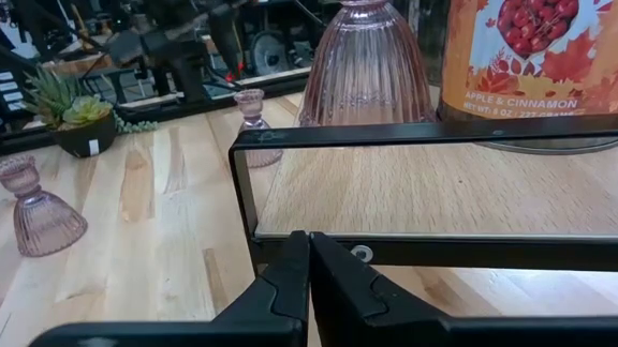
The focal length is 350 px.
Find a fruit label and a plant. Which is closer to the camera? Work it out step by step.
Fruit label: at (534, 64), depth ≈ 12.4 cm
Plant: at (55, 91), depth ≈ 54.4 cm
Comparison: 12.4 < 54.4
Closer to the camera: fruit label
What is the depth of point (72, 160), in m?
0.57
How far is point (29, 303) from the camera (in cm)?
30.3
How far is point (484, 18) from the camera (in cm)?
13.0
